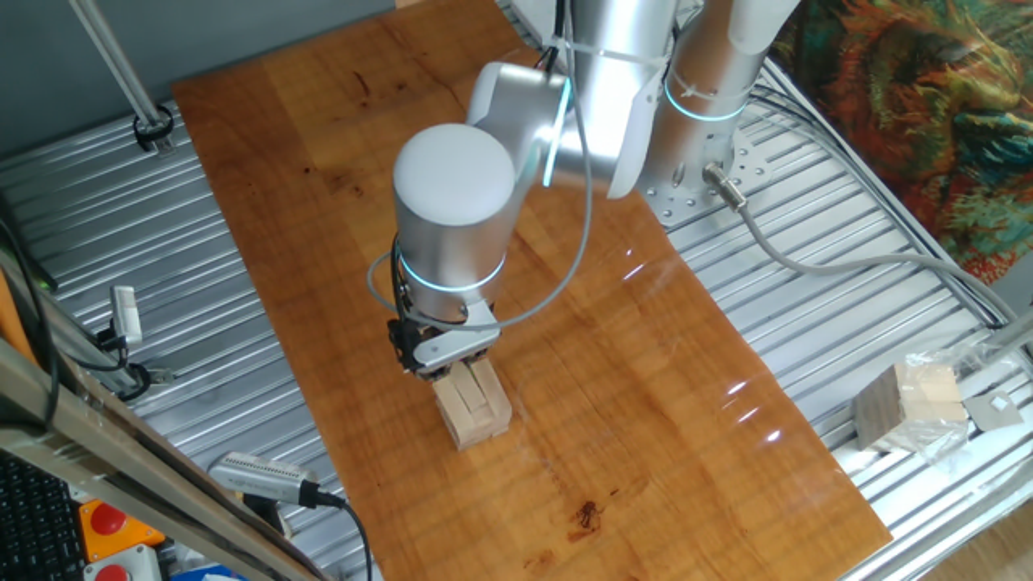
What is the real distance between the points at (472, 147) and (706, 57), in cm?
56.9
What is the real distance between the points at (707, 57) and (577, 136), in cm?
44.0
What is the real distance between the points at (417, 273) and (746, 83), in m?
0.610
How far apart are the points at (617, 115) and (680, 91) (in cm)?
47.8
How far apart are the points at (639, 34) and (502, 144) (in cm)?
16.2
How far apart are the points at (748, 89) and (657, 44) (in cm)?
47.5
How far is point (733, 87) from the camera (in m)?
1.022
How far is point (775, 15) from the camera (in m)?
0.912
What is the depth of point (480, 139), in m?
0.547
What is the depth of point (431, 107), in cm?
56.1
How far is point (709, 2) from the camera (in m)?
0.935
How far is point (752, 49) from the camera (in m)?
0.961
